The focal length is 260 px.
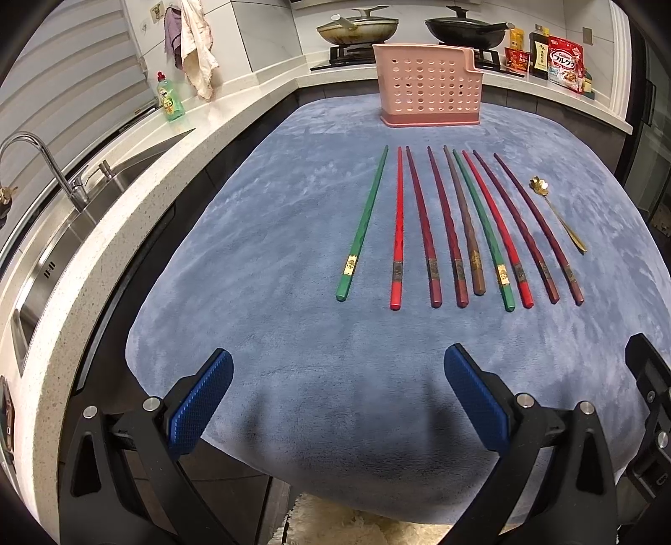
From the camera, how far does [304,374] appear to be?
0.160 m

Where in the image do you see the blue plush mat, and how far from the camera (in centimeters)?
[260,234], 25.0 centimeters

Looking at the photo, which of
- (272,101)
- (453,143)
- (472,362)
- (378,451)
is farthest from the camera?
(272,101)

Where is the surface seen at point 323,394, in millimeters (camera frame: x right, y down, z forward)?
(-8, 77, 150)

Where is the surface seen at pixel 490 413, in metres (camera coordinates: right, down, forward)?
(0.052, 0.047, 0.066)

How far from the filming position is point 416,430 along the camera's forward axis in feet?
0.413

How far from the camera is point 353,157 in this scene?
1.040 ft

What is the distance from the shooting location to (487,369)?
0.138 metres

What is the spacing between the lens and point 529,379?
126 mm

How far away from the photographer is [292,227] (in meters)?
0.247

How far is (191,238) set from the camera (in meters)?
0.273

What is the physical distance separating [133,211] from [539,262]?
1.437ft

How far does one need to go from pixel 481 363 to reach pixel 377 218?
156mm

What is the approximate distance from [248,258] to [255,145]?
38.7 cm

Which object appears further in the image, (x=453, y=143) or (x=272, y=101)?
(x=272, y=101)

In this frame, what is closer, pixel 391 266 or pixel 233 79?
pixel 391 266

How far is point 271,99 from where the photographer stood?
1.735ft

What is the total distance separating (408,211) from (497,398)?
19.7 cm
